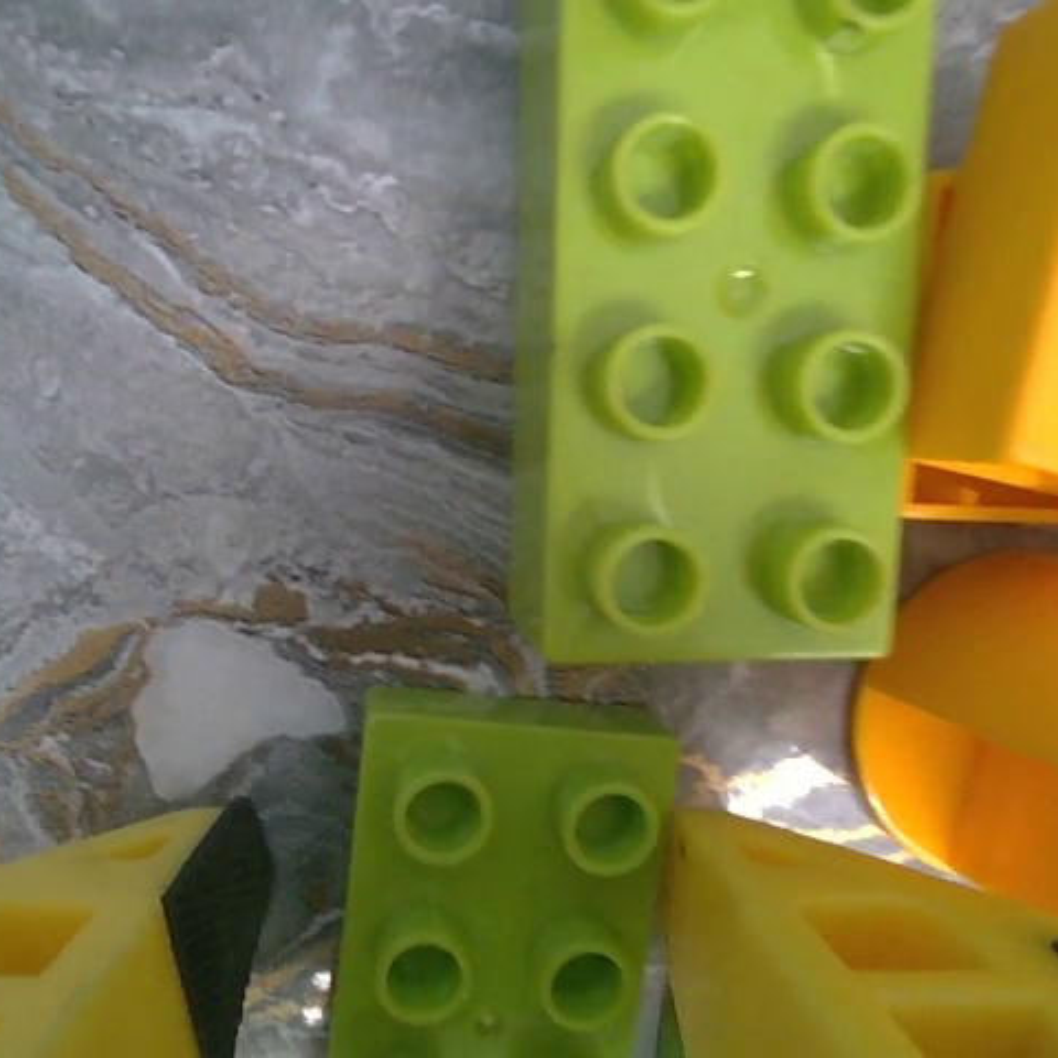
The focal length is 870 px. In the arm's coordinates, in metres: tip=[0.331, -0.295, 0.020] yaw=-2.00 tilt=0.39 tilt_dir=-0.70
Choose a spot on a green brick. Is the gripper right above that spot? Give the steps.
Green brick: pixel (724, 153)
Going straight down, the gripper lands at: (450, 855)
Gap right in the picture ≈ 0.019 m
Gap up in the picture ≈ 0.066 m
Picture right, in the arm's axes = (cos(yaw), sin(yaw)) = (cos(-2.00), sin(-2.00)) = (-0.416, -0.909)
Picture up, in the arm's axes = (-sin(yaw), cos(yaw)) = (0.909, -0.416)
Move = gap right · picture right + gap up · picture up = 0.019 · (-0.416, -0.909) + 0.066 · (0.909, -0.416) = (0.052, -0.045) m
Target = tip + move = (0.331, -0.295) + (0.052, -0.045) = (0.383, -0.340) m
Length of the move = √(0.052² + (-0.045)²) = 0.069 m
Lined up (within 0.02 m)? 0.069 ≥ 0.02, so no
